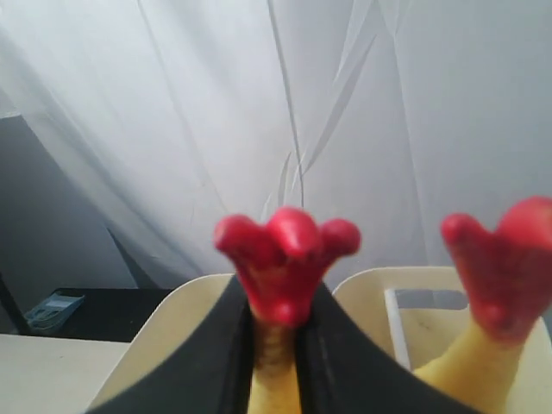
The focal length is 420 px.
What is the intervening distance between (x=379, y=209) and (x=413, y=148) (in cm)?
10.0

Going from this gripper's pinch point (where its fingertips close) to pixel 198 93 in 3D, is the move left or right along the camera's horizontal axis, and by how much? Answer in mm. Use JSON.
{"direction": "left", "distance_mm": 99}

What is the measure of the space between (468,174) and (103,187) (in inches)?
26.72

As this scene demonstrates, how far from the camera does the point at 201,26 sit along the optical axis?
504 millimetres

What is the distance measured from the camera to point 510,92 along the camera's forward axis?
439 millimetres

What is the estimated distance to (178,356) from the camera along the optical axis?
7.6 centimetres

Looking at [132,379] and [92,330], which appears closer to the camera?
[132,379]

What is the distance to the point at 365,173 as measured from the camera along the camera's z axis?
0.546 meters

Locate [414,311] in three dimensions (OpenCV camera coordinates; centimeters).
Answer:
(14.6, 12.8, 44.7)

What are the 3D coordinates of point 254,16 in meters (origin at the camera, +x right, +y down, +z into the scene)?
(-0.023, -0.192, 0.476)

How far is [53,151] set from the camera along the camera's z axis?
846 mm

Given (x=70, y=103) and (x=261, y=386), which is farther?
(x=70, y=103)

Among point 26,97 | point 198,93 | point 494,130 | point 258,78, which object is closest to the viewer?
point 494,130

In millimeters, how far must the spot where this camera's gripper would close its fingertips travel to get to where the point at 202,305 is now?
419

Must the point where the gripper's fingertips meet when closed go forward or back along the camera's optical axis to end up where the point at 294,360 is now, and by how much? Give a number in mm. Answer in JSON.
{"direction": "back", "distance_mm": 19}

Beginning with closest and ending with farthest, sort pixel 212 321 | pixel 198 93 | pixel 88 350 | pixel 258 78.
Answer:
pixel 212 321
pixel 258 78
pixel 198 93
pixel 88 350

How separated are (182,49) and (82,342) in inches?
18.77

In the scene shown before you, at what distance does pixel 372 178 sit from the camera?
21.54 inches

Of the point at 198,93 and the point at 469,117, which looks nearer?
the point at 469,117

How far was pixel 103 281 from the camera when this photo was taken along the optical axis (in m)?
1.110

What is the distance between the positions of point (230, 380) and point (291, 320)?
2.3cm

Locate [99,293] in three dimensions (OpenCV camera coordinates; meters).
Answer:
(-0.464, 0.277, 1.136)

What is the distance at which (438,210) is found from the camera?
543mm

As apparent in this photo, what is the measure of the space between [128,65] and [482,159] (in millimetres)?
461

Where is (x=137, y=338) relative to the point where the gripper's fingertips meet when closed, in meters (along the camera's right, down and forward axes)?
(-0.142, 0.124, 0.325)

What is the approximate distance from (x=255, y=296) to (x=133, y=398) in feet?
0.110

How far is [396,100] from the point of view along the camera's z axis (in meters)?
0.481
